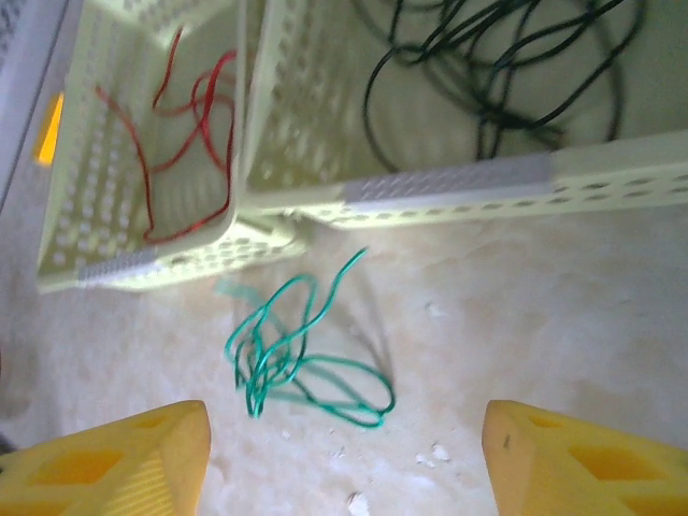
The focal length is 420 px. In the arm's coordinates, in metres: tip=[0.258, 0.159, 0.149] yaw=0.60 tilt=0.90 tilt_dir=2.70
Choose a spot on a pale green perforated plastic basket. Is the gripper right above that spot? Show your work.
Pale green perforated plastic basket: pixel (97, 220)
Going straight down, the gripper lands at: (497, 404)
Gap right in the picture ~ -0.303 m
Gap up in the picture ~ 0.145 m
Picture right, in the arm's axes = (cos(yaw), sin(yaw)) = (cos(0.60), sin(0.60)) = (0.825, 0.565)
Picture up, in the arm's axes = (-sin(yaw), cos(yaw)) = (-0.565, 0.825)
Move = gap right * picture right + gap up * picture up = -0.303 * (0.825, 0.565) + 0.145 * (-0.565, 0.825) = (-0.332, -0.052) m
Goal = tip + move = (0.258, 0.159) + (-0.332, -0.052) = (-0.074, 0.107) m
Distance to move = sqrt((-0.332)**2 + (-0.052)**2) = 0.336 m
Lined up (within 0.02 m)? 0.336 >= 0.02, so no
